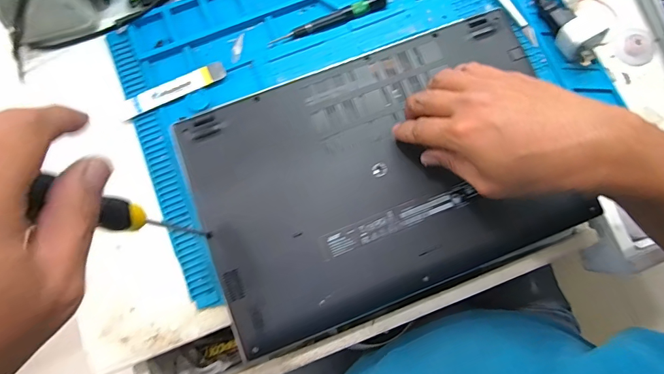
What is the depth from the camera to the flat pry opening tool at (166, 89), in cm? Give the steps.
Edges: (121, 113), (224, 68)
Physical span across the view ~ 11.7 cm
Apparent span = sqrt((224 - 121)**2 + (113 - 68)**2) = 112 px
Focal length ~ 390 px
Distance = focal length * physical span / apparent span = 390 * 11.7 / 112 = 40.7 cm
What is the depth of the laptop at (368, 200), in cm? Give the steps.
Edges: (234, 335), (598, 202)
Physical span across the view ~ 37.2 cm
Apparent span = sqrt((598 - 234)**2 + (335 - 202)**2) = 388 px
Distance = focal length * physical span / apparent span = 390 * 37.2 / 388 = 37.4 cm
